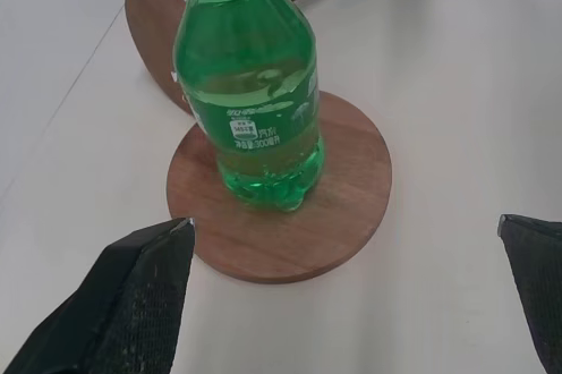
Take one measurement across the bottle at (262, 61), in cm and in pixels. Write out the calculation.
True size ≈ 6.1 cm
Edges: (173, 68), (317, 58)
Apparent size = √((317 − 173)² + (68 − 58)²) = 144 px
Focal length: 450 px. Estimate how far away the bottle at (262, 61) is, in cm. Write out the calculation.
Distance = focal length × true size / apparent size = 450 × 6.1 / 144 = 19.1 cm
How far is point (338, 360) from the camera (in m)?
0.23
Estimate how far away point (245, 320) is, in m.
0.25
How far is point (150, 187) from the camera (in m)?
0.29
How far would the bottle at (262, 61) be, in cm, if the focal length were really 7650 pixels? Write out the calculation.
Distance = focal length × true size / apparent size = 7650 × 6.1 / 144 = 324.1 cm
